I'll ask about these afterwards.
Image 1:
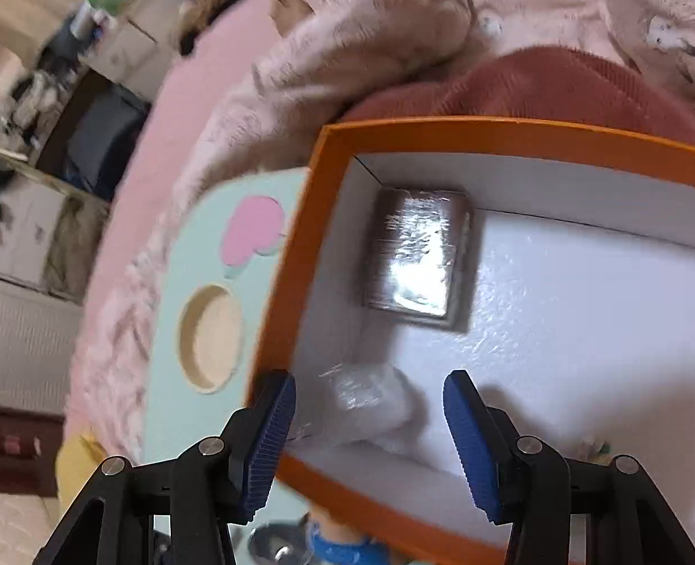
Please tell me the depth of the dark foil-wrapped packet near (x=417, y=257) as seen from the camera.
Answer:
~14.5 cm
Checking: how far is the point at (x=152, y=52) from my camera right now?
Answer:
~91.2 cm
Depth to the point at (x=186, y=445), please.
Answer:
~22.4 cm
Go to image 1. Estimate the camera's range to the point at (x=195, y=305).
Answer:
~25.2 cm
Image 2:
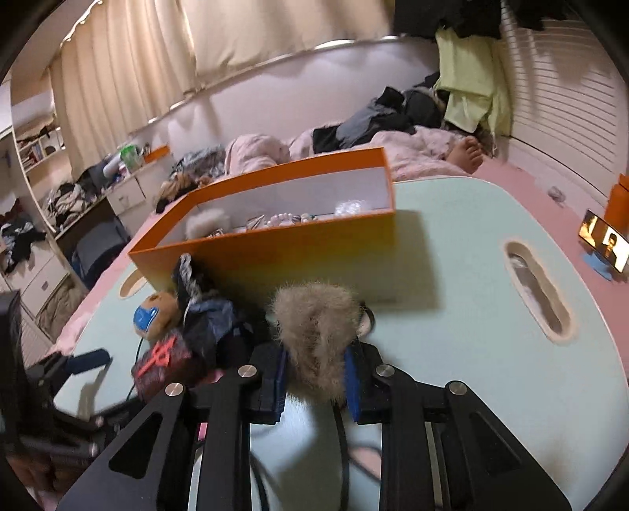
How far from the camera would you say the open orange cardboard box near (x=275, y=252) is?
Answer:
~13.8 cm
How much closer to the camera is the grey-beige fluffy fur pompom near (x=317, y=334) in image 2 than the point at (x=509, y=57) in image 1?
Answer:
8.5 cm
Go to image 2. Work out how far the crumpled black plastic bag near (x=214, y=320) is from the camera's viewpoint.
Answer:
~13.1 cm
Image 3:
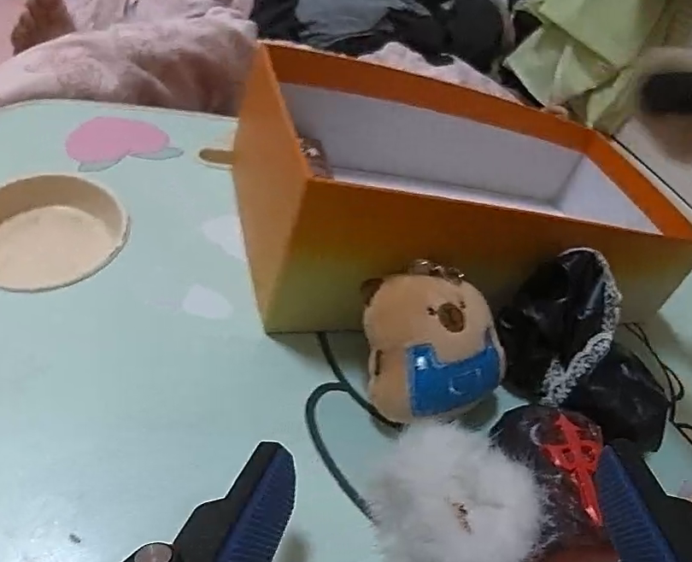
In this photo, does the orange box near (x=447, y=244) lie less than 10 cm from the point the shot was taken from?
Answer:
No
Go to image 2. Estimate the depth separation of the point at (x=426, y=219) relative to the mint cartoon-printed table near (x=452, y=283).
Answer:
~6.4 cm
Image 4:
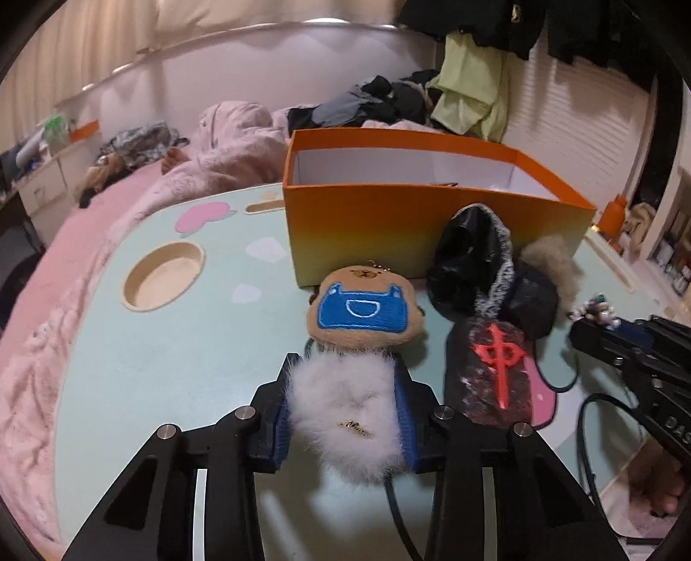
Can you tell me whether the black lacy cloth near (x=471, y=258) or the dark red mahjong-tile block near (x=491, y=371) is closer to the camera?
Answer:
The dark red mahjong-tile block
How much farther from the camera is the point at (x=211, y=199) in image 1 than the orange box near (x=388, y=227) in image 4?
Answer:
13.0 cm
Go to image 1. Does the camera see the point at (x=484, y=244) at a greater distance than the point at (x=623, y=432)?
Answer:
Yes
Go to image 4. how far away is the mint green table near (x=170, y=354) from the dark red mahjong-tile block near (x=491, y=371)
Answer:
~16.5 cm
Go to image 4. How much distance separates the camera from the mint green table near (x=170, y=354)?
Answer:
~12.7 cm
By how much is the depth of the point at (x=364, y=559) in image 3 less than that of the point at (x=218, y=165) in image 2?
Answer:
118.2 cm
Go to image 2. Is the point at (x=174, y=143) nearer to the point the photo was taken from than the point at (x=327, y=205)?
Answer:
No
